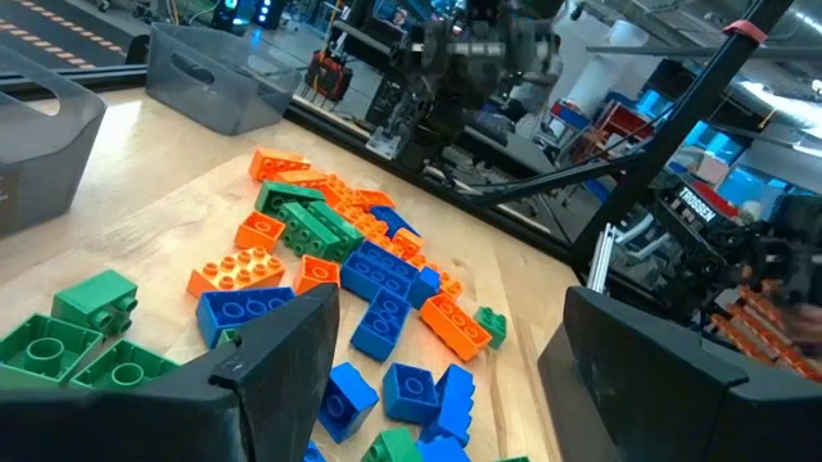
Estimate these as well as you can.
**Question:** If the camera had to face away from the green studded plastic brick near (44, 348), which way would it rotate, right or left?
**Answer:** right

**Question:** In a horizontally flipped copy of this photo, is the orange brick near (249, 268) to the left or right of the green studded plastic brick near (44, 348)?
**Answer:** left

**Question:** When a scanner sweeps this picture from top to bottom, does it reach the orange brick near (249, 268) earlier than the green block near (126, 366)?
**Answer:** yes

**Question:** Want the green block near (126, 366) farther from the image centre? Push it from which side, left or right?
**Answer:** right

